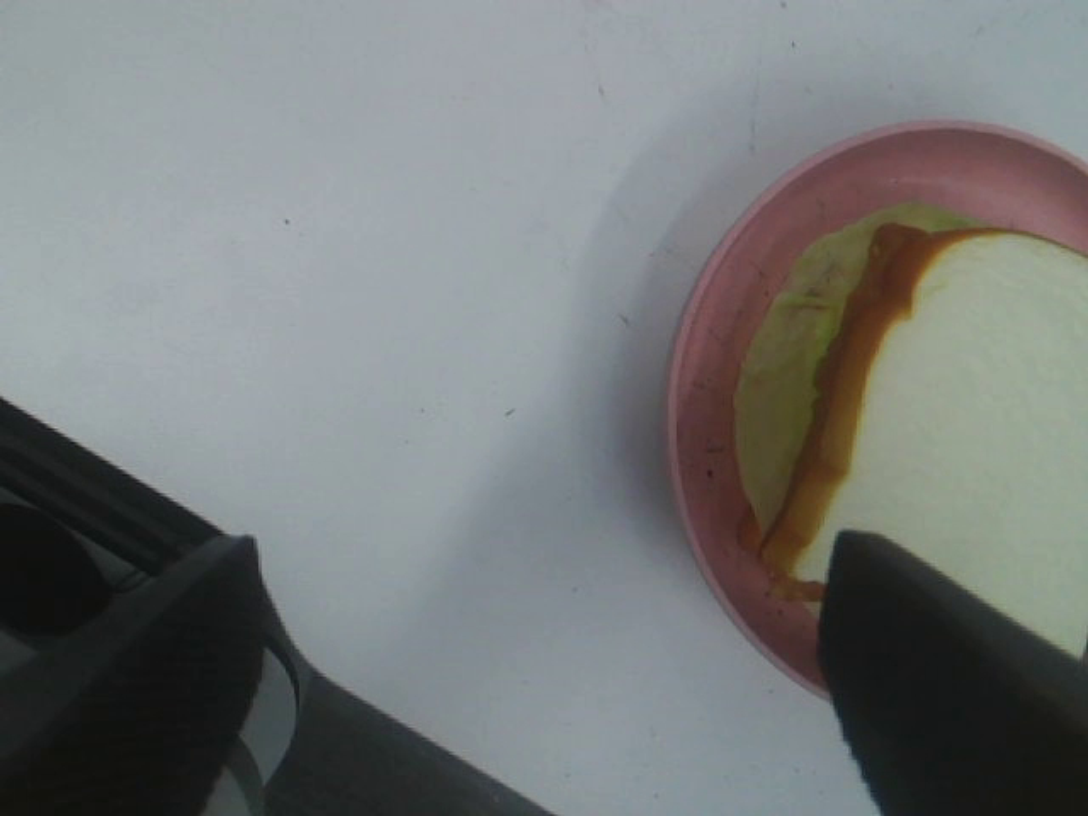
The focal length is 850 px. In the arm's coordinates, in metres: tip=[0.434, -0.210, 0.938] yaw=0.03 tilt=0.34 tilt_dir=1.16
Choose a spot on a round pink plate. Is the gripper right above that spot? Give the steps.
Round pink plate: at (701, 425)
Where the gripper would land: (453, 430)
Error right in the picture ≈ 0.092 m
Error up in the picture ≈ 0.002 m
Picture right, in the arm's axes = (cos(yaw), sin(yaw)) = (cos(0.03), sin(0.03)) = (1.000, 0.030)
Picture up, in the arm's axes = (-sin(yaw), cos(yaw)) = (-0.030, 1.000)
Move = error right × picture right + error up × picture up = 0.092 × (1.000, 0.030) + 0.002 × (-0.030, 1.000) = (0.092, 0.005) m
Goal = tip + move = (0.434, -0.210) + (0.092, 0.005) = (0.526, -0.205) m
Distance to move = √(0.092² + 0.005²) = 0.092 m
Lined up (within 0.02 m)? 0.092 ≥ 0.02, so no
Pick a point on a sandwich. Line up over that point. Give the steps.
Sandwich: at (986, 408)
Where the gripper would land: (453, 430)
Error right in the picture ≈ 0.171 m
Error up in the picture ≈ 0.013 m
Picture right, in the arm's axes = (cos(yaw), sin(yaw)) = (cos(0.03), sin(0.03)) = (1.000, 0.030)
Picture up, in the arm's axes = (-sin(yaw), cos(yaw)) = (-0.030, 1.000)
Move = error right × picture right + error up × picture up = 0.171 × (1.000, 0.030) + 0.013 × (-0.030, 1.000) = (0.171, 0.018) m
Goal = tip + move = (0.434, -0.210) + (0.171, 0.018) = (0.605, -0.192) m
Distance to move = √(0.171² + 0.018²) = 0.172 m
Lined up already (within 0.02 m)? 0.172 ≥ 0.02, so no
